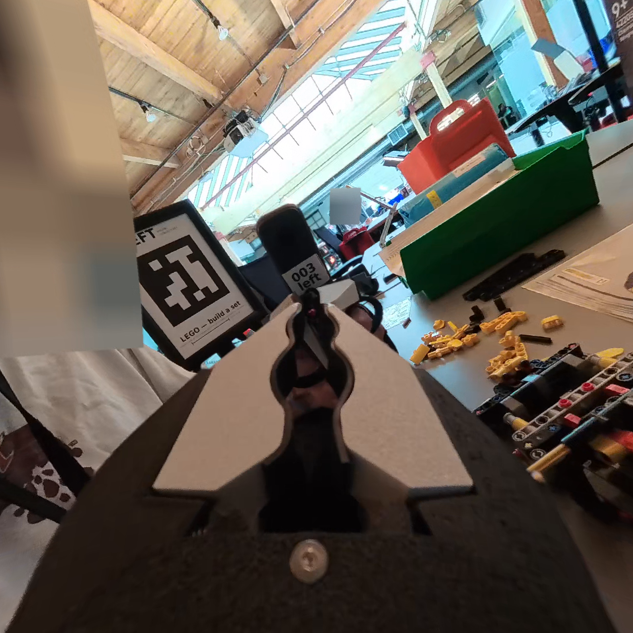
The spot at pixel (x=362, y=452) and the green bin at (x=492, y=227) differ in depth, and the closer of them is the spot at pixel (x=362, y=452).
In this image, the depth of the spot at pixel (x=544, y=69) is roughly 4.17 m.
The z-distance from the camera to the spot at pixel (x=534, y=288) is 0.37 m.
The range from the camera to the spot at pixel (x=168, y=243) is 0.68 m.
